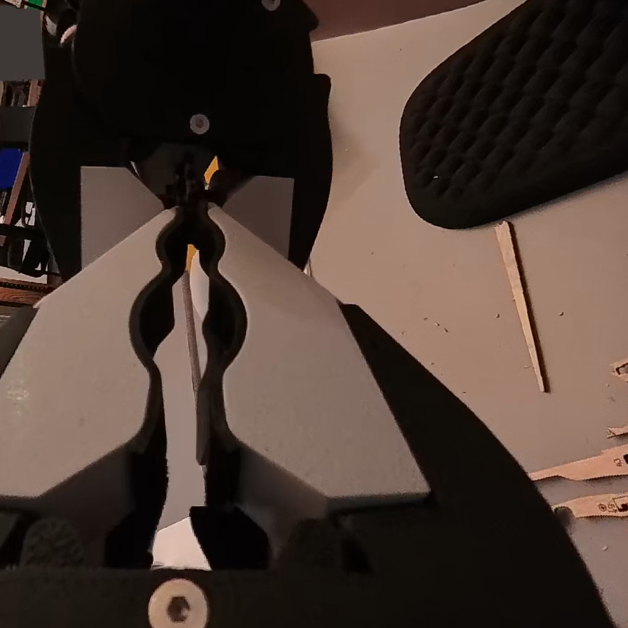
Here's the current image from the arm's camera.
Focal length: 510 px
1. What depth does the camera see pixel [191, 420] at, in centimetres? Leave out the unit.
65.7
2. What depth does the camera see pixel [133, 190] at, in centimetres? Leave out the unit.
13.9
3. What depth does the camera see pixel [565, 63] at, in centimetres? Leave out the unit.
31.7
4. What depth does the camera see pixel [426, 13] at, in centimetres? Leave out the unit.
28.2
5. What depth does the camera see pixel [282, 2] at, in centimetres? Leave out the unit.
14.4
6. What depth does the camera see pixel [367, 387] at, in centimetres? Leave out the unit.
8.5
